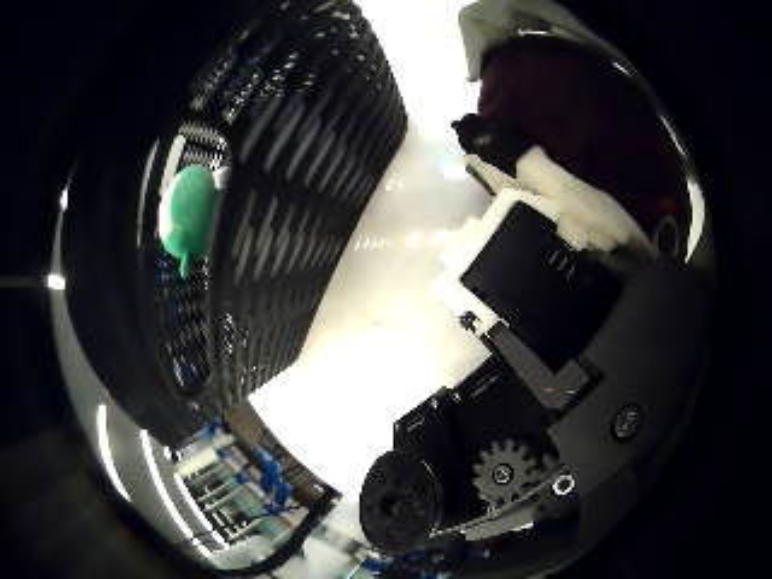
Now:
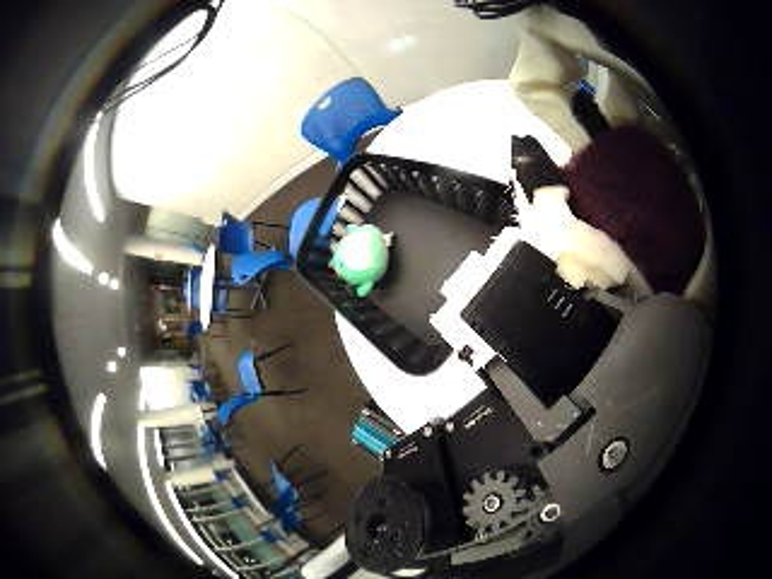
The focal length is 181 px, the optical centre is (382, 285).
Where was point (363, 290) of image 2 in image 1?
[186, 268]
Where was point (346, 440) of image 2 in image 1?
hidden
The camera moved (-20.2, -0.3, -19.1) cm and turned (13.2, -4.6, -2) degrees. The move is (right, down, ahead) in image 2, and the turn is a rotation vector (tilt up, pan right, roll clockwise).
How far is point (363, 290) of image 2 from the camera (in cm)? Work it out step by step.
In image 1: (186, 268)
Lens distortion: too large to triangulate
Estimated depth ≈ 37.1 cm
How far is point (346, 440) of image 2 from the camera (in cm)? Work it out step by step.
In image 1: hidden, so can't triangulate
Estimated depth ≈ 135.3 cm
